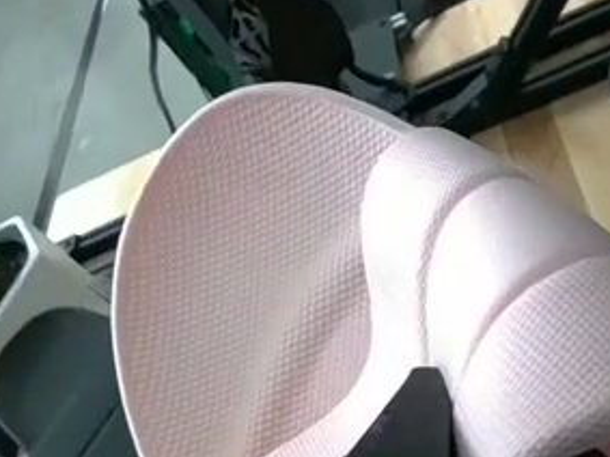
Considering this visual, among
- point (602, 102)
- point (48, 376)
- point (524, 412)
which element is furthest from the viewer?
point (602, 102)

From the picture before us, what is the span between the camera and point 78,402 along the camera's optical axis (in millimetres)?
320

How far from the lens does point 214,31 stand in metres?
1.934

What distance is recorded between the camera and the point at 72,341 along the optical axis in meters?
0.408

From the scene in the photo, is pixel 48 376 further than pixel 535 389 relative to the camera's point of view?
Yes

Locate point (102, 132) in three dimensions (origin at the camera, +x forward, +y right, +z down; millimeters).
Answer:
(2997, -801, -379)

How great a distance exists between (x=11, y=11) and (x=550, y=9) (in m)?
4.457

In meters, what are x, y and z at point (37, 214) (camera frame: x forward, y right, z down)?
(2.886, -1.020, -0.046)

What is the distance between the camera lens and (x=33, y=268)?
574 mm

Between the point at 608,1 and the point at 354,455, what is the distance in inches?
23.72

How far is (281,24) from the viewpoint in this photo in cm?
53.8

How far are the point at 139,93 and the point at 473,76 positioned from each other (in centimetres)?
257.9

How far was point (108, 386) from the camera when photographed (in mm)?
318

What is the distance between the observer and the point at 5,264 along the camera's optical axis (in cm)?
60.4

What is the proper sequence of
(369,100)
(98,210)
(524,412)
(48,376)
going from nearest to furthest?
(524,412) → (48,376) → (369,100) → (98,210)

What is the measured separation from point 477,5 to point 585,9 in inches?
5.12

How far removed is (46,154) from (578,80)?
2904mm

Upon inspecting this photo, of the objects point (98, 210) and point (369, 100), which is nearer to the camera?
point (369, 100)

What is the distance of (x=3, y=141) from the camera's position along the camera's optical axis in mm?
3441

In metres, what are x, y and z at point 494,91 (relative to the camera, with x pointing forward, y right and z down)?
(0.572, 0.158, -0.113)

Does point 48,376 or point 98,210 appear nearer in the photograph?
point 48,376

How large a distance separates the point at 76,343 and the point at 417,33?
469 mm

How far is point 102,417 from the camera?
31.1cm
